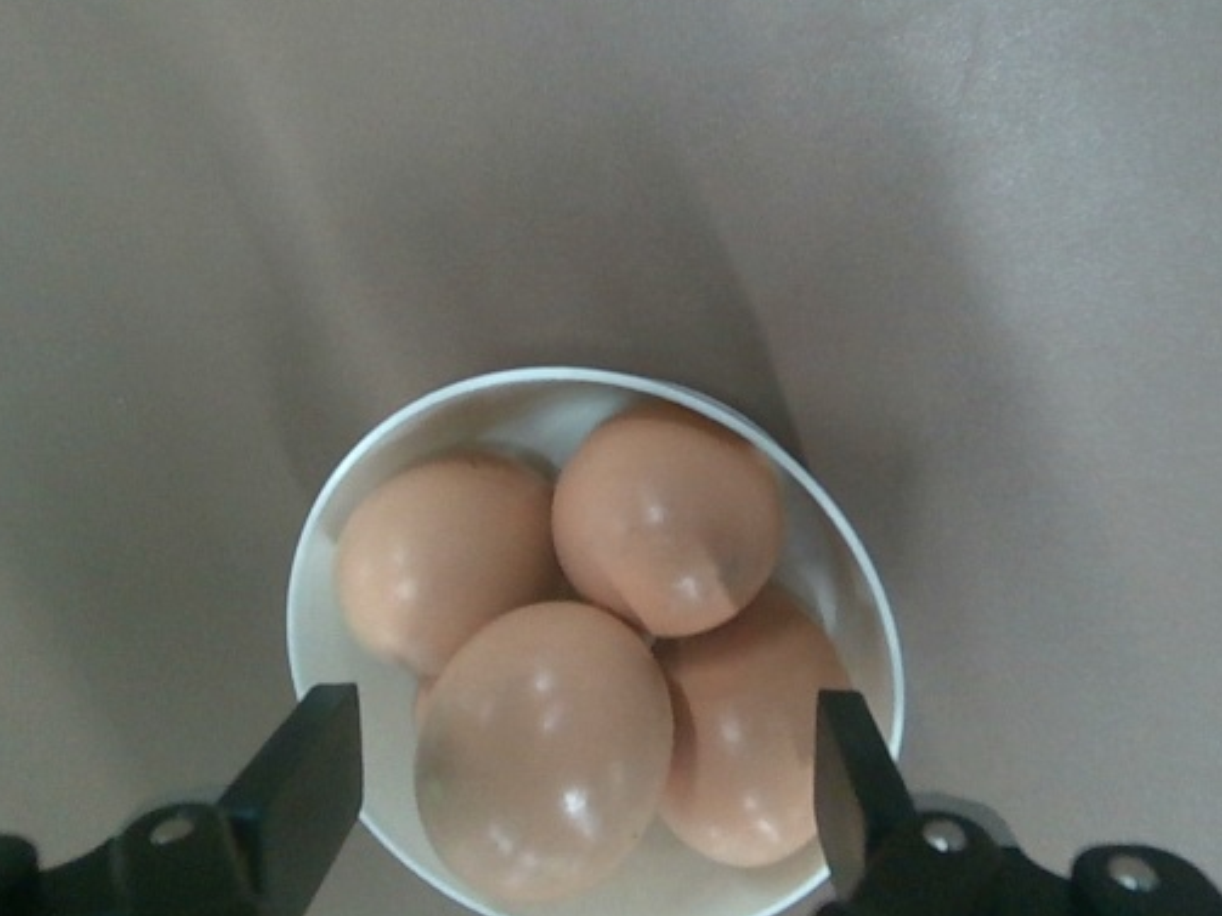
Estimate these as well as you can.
check: width of the egg at pixel (542, 744) < 0.02 meters? Yes or no?
=> no
How far is the egg at pixel (542, 744) from where the picture was taken? Answer in a sentence.
=> From where the picture was taken, the egg at pixel (542, 744) is about 0.148 meters away.
